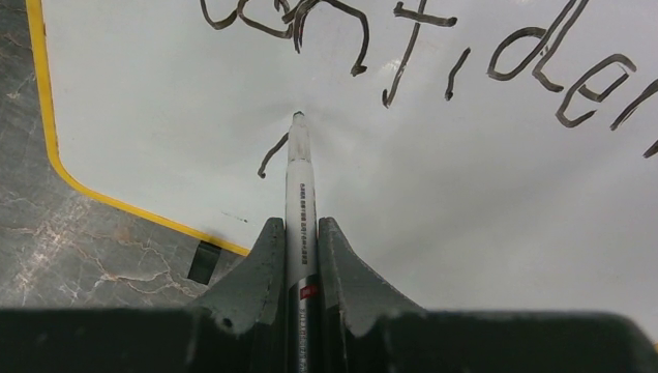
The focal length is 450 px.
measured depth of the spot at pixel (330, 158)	19.9 centimetres
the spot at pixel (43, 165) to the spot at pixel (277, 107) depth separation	7.6 centimetres
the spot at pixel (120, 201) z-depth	24.8 centimetres
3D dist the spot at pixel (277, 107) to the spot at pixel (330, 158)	3.3 centimetres
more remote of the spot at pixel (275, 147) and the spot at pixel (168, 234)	the spot at pixel (168, 234)
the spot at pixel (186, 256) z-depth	27.7 centimetres
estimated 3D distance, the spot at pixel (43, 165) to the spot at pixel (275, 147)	16.0 centimetres
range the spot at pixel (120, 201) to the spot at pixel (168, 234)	3.9 centimetres
